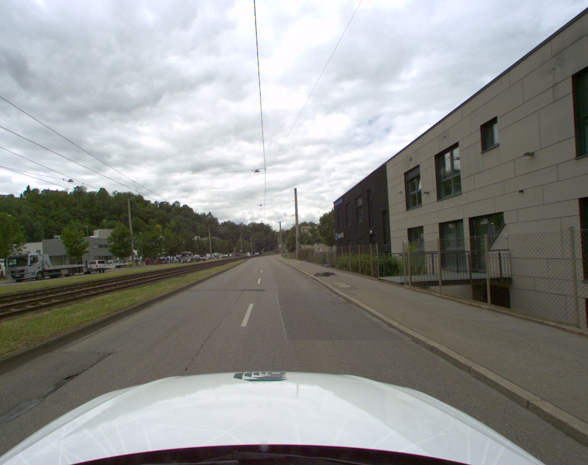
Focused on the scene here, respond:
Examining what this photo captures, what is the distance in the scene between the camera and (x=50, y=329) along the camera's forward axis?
5338mm

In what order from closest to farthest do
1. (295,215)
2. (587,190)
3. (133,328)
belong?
1. (133,328)
2. (587,190)
3. (295,215)

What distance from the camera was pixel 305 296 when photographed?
437 inches

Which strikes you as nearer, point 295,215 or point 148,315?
point 148,315

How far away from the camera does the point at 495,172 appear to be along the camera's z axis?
43.3 feet

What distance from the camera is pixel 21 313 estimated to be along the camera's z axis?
801 cm

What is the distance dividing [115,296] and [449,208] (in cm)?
1515

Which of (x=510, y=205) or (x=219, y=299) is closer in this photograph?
(x=219, y=299)

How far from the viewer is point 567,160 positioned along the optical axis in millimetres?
10369

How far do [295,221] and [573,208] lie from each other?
1877 inches

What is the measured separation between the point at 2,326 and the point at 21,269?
87.9 feet

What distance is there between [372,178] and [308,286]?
15227mm

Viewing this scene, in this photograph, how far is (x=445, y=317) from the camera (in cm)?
693

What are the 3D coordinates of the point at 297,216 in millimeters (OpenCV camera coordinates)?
(276, -2720, 56943)

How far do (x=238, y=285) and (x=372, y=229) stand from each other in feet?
51.9

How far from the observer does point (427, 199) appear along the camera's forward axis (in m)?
18.3

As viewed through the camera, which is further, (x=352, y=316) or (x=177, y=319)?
(x=352, y=316)

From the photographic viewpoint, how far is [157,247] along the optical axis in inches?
2671

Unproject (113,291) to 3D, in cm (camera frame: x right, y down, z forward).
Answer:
(-807, 257, 1319)

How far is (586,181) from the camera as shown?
981cm

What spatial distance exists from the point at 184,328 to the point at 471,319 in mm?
5705

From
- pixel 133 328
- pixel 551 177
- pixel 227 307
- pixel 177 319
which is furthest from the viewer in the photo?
pixel 551 177

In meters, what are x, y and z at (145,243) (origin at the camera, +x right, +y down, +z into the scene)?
(-31.88, 2.37, 64.51)
